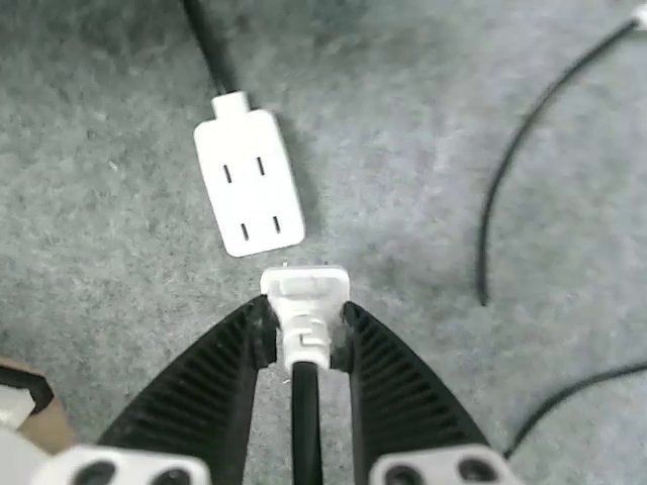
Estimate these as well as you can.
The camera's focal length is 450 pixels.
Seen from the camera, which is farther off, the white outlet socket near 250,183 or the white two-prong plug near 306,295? white outlet socket
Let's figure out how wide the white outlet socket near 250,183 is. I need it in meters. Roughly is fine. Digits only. 0.03
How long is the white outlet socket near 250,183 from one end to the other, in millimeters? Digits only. 59
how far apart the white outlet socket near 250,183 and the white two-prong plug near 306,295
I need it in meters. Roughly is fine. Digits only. 0.06
